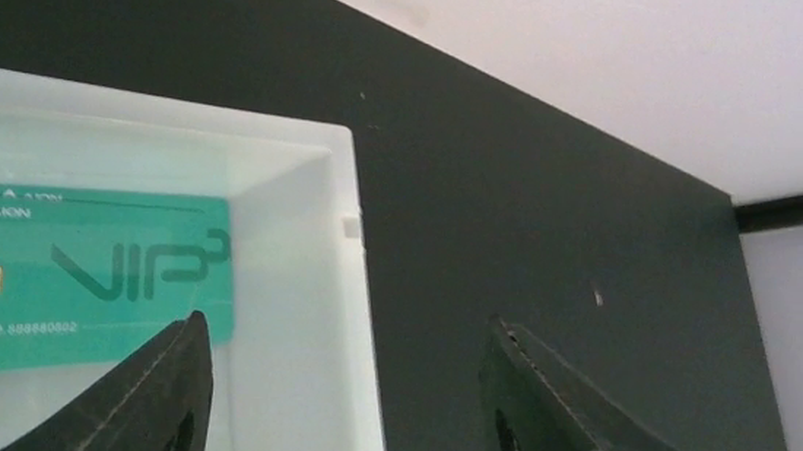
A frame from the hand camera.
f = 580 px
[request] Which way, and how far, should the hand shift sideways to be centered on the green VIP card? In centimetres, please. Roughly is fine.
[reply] 9 to the left
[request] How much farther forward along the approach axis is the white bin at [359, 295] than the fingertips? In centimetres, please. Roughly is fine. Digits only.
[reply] 7
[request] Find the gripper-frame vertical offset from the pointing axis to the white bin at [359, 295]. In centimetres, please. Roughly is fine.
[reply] 5 down
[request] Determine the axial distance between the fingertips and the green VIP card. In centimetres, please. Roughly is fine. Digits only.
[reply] 9
